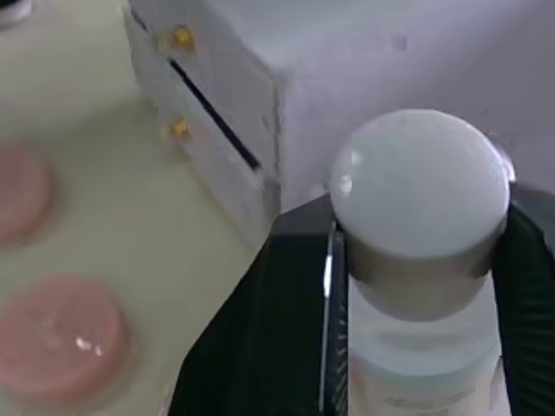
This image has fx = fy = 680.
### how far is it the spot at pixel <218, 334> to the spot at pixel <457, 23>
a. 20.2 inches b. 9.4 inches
b.

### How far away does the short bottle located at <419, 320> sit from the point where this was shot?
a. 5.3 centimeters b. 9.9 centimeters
b.

